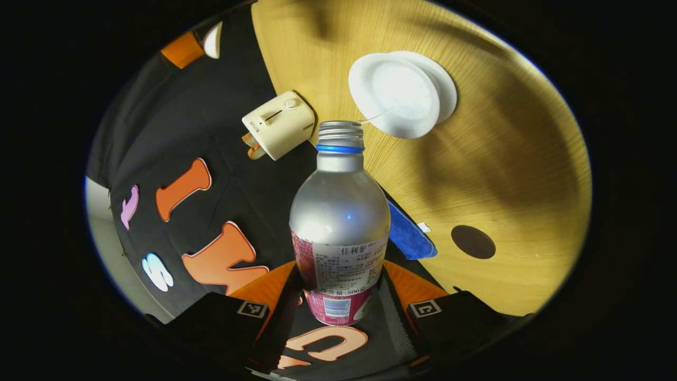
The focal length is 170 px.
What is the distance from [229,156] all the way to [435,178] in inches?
22.53

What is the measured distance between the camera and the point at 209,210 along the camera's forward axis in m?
0.456

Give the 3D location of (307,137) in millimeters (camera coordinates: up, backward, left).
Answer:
(198, -490, 93)

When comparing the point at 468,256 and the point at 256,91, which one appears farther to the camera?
the point at 256,91

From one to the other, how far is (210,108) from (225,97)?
0.073 meters

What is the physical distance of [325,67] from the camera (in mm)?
215

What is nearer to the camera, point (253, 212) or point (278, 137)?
point (278, 137)

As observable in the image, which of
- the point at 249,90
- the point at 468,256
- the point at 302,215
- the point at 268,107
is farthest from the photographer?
the point at 249,90

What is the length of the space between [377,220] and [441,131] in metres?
0.156

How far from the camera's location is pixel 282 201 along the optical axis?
1.829 feet

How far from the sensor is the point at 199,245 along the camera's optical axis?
44.1 cm

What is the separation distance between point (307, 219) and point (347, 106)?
260mm

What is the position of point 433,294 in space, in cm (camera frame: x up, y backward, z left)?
(-7.0, -7.4, -6.0)

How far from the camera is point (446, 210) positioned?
233mm

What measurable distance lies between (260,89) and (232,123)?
185mm

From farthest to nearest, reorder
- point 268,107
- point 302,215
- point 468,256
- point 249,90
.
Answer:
point 249,90 → point 268,107 → point 468,256 → point 302,215

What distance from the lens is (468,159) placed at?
14.6 cm

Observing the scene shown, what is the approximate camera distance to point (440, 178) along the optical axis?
0.207 m

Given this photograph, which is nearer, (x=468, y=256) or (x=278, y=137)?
(x=468, y=256)

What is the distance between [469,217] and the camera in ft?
0.631

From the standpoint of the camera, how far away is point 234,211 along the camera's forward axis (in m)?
0.494

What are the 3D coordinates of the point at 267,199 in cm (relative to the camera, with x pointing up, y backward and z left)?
(-2.2, -53.7, 23.3)

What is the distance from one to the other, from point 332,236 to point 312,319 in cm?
54.2
